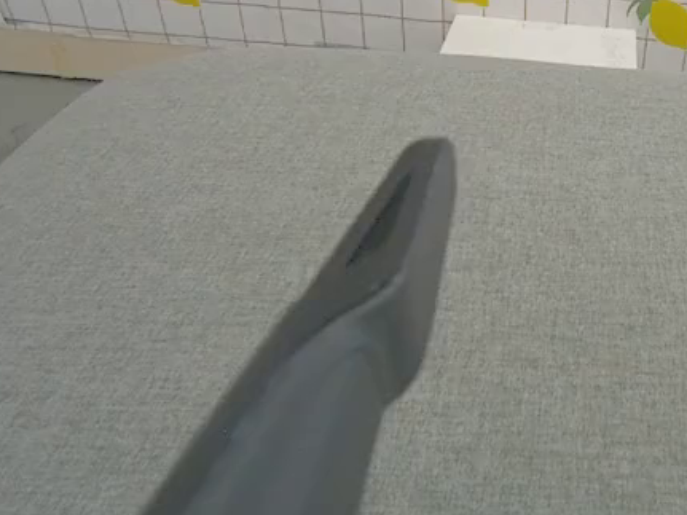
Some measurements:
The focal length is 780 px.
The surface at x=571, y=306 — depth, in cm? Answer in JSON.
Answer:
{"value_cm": 26.2}
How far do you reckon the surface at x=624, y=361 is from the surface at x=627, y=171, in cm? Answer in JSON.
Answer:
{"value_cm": 10.1}
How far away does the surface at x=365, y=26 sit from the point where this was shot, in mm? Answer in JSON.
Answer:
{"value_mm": 964}
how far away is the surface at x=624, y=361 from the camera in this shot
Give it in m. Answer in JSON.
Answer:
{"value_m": 0.242}
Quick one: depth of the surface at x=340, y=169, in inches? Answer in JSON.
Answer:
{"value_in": 13.5}
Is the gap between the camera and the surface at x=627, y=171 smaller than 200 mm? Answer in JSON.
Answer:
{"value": false}
